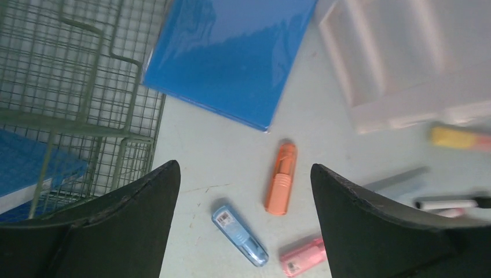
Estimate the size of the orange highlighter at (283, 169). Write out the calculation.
Physical size ≈ 8.5 cm
Endpoints: (274, 214), (289, 143)
Apparent size = √((289 − 274)² + (214 − 143)²) = 73 px
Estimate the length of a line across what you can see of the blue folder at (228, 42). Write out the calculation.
Physical size ≈ 15.9 cm
Endpoints: (166, 19), (291, 66)
Apparent size = √((291 − 166)² + (66 − 19)²) = 134 px
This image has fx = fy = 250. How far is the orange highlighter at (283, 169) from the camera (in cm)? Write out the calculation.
Distance = focal length × physical size ÷ apparent size = 250 × 8.5 ÷ 73 = 29.1 cm
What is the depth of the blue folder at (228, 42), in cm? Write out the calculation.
Distance = focal length × physical size ÷ apparent size = 250 × 15.9 ÷ 134 = 29.7 cm
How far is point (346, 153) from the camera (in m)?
0.31
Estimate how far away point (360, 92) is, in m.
0.28
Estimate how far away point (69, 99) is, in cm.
29.2
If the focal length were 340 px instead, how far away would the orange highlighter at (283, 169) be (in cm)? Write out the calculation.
Distance = focal length × physical size ÷ apparent size = 340 × 8.5 ÷ 73 = 39.6 cm
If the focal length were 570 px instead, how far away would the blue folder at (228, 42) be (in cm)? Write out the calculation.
Distance = focal length × physical size ÷ apparent size = 570 × 15.9 ÷ 134 = 67.6 cm
